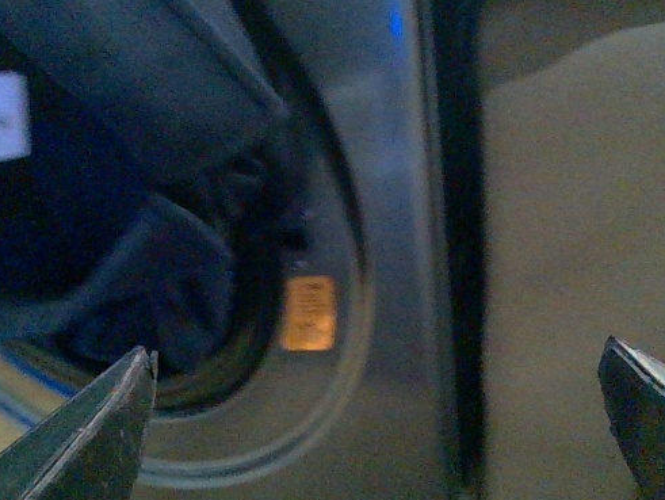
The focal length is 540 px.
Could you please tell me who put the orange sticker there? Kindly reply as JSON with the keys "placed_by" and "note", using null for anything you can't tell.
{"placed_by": null, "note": "The photo does not show who put the orange sticker there."}
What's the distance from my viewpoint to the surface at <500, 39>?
The depth is 27.2 centimetres.
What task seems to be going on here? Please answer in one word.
Laundry
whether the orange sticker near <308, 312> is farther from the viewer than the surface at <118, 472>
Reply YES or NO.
YES
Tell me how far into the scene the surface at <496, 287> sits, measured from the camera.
The camera is 34.1 centimetres from the surface at <496, 287>.
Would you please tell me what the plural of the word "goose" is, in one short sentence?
The plural of "goose" is "geese".
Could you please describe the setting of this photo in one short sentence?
It is a dimly lit view of the round opening of what looks like a front-loading washer or dryer, with dark fabric in it.
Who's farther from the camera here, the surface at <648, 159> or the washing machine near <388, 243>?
The washing machine near <388, 243> is farther.
